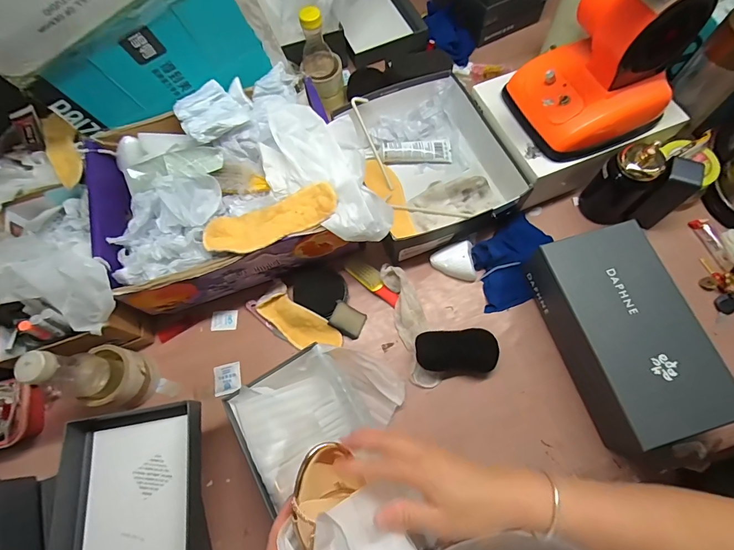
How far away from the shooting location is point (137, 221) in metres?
0.58

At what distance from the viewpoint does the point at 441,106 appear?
768 mm

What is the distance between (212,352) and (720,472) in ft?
3.69

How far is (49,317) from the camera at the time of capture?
530 millimetres

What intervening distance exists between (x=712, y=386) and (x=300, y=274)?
60.3 centimetres

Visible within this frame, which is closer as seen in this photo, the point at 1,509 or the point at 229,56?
the point at 1,509

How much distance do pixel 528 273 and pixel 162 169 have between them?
2.065 ft

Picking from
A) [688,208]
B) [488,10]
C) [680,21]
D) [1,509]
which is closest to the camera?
[1,509]

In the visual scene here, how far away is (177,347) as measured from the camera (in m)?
0.66

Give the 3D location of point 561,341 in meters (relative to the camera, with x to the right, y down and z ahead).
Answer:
(0.311, 0.106, 0.607)

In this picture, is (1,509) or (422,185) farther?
(422,185)

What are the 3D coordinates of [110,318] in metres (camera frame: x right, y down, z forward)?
(-0.385, 0.065, 0.569)

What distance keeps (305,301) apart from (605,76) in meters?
0.57

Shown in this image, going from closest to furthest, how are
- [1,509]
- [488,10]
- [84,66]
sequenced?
1. [1,509]
2. [84,66]
3. [488,10]

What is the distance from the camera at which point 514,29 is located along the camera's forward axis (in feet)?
2.88

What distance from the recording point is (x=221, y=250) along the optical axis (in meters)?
0.55

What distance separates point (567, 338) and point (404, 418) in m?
0.28

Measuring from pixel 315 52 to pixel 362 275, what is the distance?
17.99 inches

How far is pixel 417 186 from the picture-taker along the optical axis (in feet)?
2.49

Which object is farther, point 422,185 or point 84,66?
point 422,185

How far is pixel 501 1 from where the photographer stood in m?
0.79

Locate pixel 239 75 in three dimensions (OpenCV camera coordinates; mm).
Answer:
(-218, -341, 648)

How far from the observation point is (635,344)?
52.0 cm
